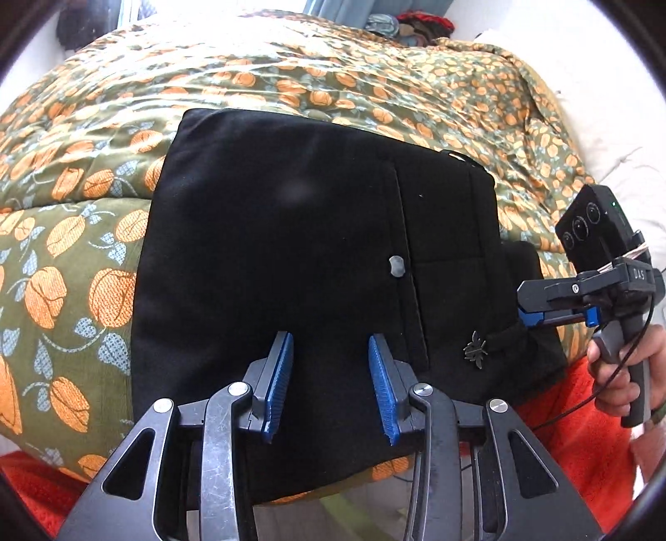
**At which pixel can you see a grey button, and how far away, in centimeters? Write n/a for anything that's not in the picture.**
column 396, row 265, 13.3 centimetres

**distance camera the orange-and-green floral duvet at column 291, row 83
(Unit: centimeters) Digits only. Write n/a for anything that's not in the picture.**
29.8

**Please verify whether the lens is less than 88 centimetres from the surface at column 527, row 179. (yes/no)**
yes

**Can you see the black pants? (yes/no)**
yes

